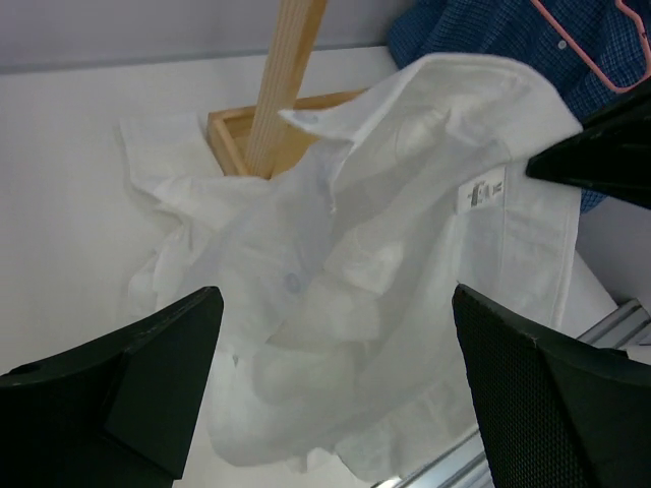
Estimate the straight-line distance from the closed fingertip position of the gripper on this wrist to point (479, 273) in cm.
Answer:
9.7

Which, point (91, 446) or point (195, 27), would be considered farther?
point (195, 27)

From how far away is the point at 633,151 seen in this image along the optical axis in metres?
0.16

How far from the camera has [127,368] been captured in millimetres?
85

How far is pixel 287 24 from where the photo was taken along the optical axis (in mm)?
359

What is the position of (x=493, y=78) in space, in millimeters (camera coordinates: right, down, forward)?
(73, -74, 177)

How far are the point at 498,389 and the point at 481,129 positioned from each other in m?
0.12

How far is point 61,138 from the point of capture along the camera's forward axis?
0.54 metres

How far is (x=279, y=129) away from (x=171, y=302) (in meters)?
0.25

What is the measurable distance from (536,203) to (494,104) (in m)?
0.05

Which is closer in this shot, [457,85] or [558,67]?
[457,85]

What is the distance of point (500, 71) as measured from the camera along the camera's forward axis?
0.18m

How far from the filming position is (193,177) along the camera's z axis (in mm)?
572

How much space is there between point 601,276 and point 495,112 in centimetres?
76.1

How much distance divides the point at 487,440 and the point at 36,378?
11.3 cm

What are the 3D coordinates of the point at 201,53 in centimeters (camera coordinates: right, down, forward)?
(-23.1, -34.4, 70.8)

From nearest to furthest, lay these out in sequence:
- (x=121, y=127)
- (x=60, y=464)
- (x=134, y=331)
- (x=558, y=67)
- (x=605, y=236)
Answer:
1. (x=60, y=464)
2. (x=134, y=331)
3. (x=121, y=127)
4. (x=558, y=67)
5. (x=605, y=236)

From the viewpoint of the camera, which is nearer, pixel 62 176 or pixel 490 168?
pixel 490 168

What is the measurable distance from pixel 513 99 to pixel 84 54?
68.2cm

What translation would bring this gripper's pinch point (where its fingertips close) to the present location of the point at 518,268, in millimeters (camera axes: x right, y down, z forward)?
(94, -7, 51)

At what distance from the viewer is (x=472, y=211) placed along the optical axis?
7.89 inches

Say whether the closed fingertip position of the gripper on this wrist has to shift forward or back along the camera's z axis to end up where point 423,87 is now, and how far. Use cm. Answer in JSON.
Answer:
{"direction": "forward", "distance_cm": 2.6}

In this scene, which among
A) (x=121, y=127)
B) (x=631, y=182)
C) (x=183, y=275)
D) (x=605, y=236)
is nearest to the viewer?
(x=631, y=182)

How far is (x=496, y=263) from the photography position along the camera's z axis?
0.668 ft

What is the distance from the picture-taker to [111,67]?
0.63m

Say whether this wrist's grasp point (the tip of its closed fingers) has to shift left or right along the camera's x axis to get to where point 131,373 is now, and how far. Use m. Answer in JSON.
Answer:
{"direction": "left", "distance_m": 0.045}

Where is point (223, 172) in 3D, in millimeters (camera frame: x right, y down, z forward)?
(-161, -108, 594)
